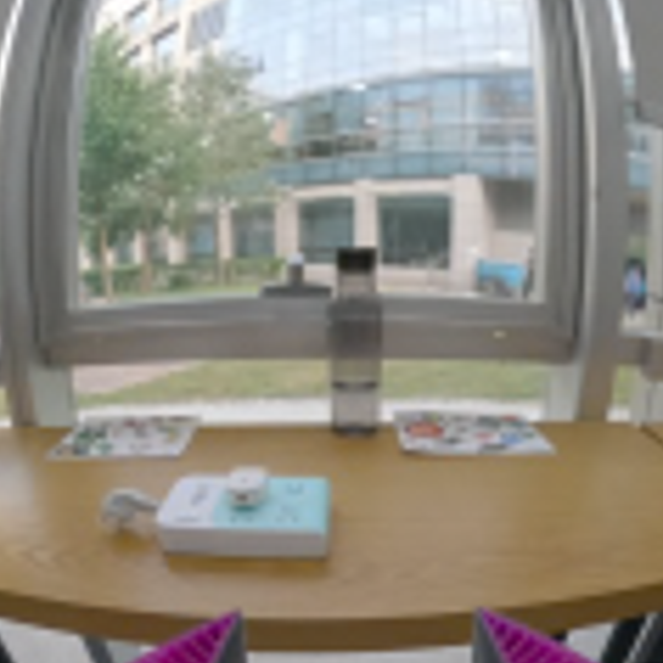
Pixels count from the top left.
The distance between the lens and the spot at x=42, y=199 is 70.7 cm.
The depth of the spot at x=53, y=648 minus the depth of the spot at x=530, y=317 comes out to 33.1 cm.
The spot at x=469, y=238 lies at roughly 77.1 cm from the camera.
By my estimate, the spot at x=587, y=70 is 61.9 cm from the camera.
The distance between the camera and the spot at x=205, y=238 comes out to 78.0 cm.
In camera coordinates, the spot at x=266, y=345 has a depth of 75.2 cm.
